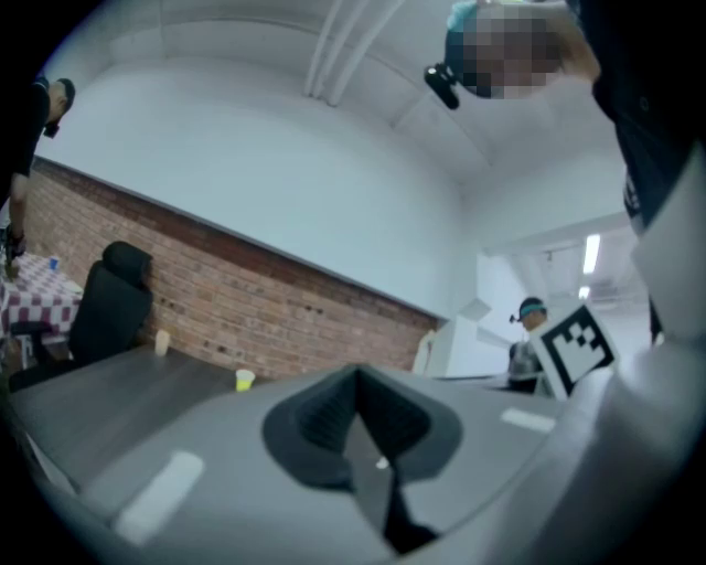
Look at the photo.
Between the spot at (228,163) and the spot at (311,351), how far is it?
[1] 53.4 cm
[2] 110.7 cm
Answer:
[2] 110.7 cm
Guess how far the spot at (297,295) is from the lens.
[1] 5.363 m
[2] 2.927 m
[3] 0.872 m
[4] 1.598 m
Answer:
[3] 0.872 m
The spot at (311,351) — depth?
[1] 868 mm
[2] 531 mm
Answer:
[1] 868 mm
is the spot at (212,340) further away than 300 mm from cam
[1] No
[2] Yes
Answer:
[2] Yes
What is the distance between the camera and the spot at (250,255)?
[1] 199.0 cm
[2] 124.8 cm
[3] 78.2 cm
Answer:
[3] 78.2 cm
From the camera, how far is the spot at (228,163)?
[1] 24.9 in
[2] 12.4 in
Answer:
[1] 24.9 in
